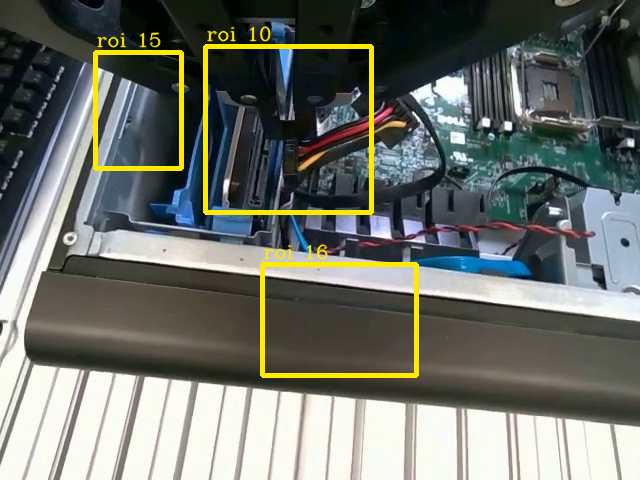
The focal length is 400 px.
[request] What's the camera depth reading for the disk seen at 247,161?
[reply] 18 cm
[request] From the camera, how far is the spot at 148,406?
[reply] 28 cm
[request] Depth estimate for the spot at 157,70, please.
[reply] 9 cm
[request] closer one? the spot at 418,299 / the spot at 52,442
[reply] the spot at 418,299
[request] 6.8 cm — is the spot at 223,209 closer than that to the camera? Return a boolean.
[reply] false
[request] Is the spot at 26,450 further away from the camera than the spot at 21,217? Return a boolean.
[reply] false
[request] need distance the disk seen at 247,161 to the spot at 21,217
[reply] 25 cm
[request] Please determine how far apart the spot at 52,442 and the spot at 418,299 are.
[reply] 28 cm
